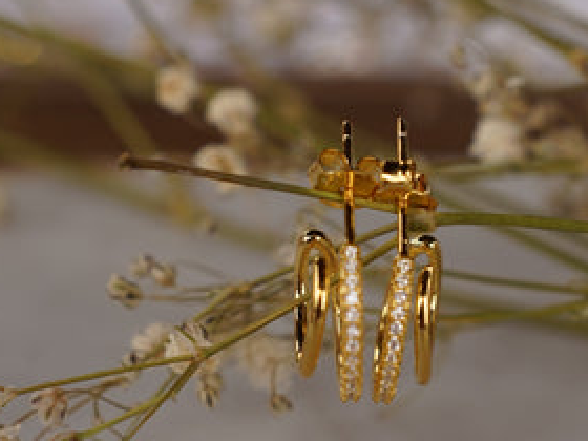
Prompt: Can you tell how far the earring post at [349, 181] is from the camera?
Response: Close to 15.2 centimeters.

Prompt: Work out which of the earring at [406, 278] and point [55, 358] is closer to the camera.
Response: The earring at [406, 278], it seems.

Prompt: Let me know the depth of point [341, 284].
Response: It's about 15.1 centimeters away.

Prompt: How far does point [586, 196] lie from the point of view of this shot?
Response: Looks like 19.9 centimeters.

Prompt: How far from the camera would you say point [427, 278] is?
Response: Around 15.5 centimeters.

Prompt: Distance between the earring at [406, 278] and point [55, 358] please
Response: Estimated: 6.2 centimeters.

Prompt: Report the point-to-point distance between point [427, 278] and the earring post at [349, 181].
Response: About 1.0 centimeters apart.

